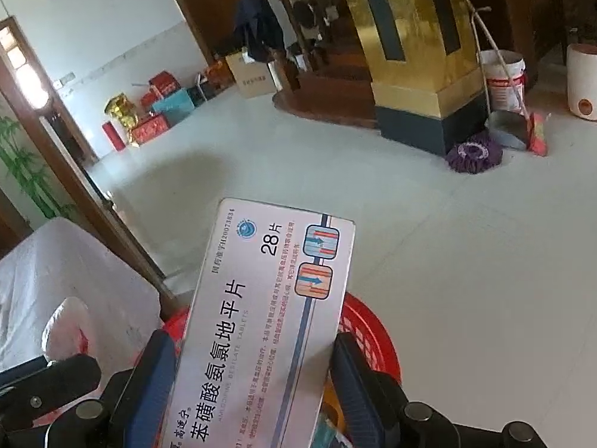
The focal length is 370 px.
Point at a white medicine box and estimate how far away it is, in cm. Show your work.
Location: (257, 345)
Endpoints: (182, 341), (325, 376)
Span in the image = √((325 - 182)² + (376 - 341)²) = 147 px
Physical span ≈ 4.7 cm
Distance from the camera = focal length × physical span / span in the image = 370 × 4.7 / 147 = 11.8 cm
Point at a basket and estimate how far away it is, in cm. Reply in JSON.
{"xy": [371, 327], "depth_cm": 22.6}
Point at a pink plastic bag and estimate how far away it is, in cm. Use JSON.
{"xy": [67, 327], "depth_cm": 17.6}
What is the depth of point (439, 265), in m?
1.18
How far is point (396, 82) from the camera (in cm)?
156.4
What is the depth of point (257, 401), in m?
0.10
